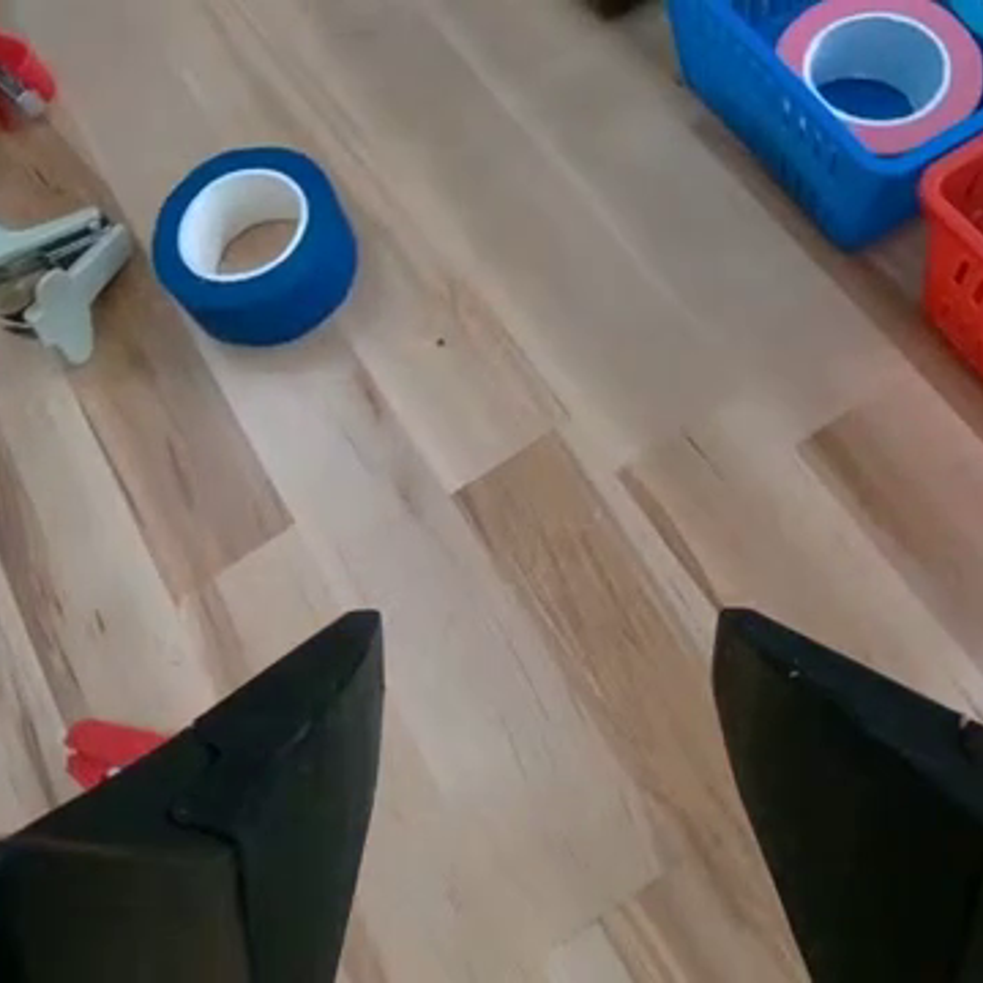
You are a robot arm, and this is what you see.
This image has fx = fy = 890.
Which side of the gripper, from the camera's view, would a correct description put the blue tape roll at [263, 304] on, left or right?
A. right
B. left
B. left
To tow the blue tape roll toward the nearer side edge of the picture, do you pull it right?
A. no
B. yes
A. no
